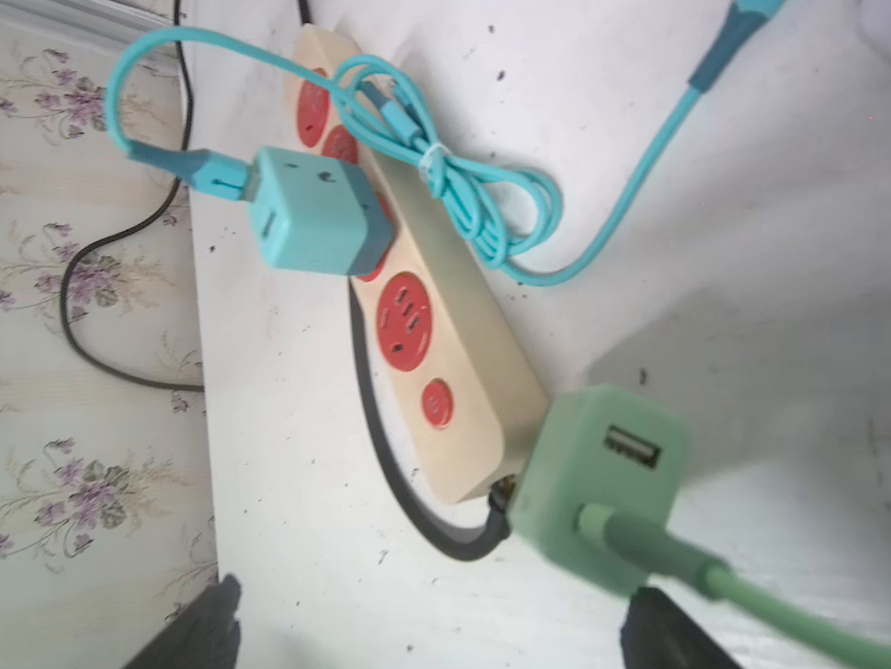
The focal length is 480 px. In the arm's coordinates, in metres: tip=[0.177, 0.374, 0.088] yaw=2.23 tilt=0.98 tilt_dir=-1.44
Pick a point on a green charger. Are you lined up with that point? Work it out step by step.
Green charger: pixel (591, 504)
Where the gripper would land if it went straight down: (650, 507)
Gap right in the image ≈ 0.012 m, after correcting for the viewing angle (in raw pixels, the point is left of the landing spot)
Gap up in the image ≈ 0.014 m
Image right, in the arm's axes = (cos(yaw), sin(yaw)) = (cos(2.23), sin(2.23)) = (-0.612, 0.790)
Image up, in the arm's axes = (-sin(yaw), cos(yaw)) = (-0.790, -0.612)
Move = gap right × image right + gap up × image up = 0.012 × (-0.612, 0.790) + 0.014 × (-0.790, -0.612) = (-0.018, 0.001) m
Goal = tip + move = (0.177, 0.374) + (-0.018, 0.001) = (0.159, 0.375) m
Distance to move = √((-0.018)² + 0.001²) = 0.018 m
Lined up (within 0.02 m)? 0.018 < 0.02, so yes
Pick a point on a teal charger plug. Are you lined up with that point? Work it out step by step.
Teal charger plug: pixel (319, 220)
Where the gripper would land if it went straight down: (650, 507)
Gap right in the image ≈ -0.089 m
Gap up in the image ≈ 0.086 m
Image right, in the arm's axes = (cos(yaw), sin(yaw)) = (cos(2.23), sin(2.23)) = (-0.612, 0.790)
Image up, in the arm's axes = (-sin(yaw), cos(yaw)) = (-0.790, -0.612)
Move = gap right × image right + gap up × image up = -0.089 × (-0.612, 0.790) + 0.086 × (-0.790, -0.612) = (-0.013, -0.123) m
Goal = tip + move = (0.177, 0.374) + (-0.013, -0.123) = (0.164, 0.251) m
Distance to move = √((-0.013)² + (-0.123)²) = 0.124 m
Lined up (within 0.02 m)? 0.124 ≥ 0.02, so no
